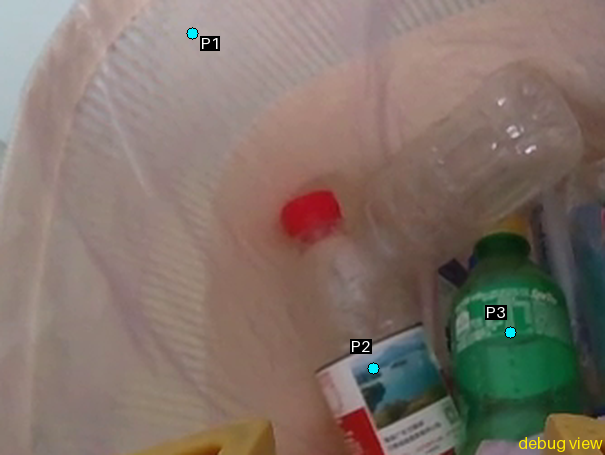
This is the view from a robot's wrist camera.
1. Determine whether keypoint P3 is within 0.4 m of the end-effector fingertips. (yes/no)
Yes
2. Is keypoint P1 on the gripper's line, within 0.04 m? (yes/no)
No
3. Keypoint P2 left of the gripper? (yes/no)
Yes
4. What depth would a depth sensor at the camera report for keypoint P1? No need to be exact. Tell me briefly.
0.32 m or so.
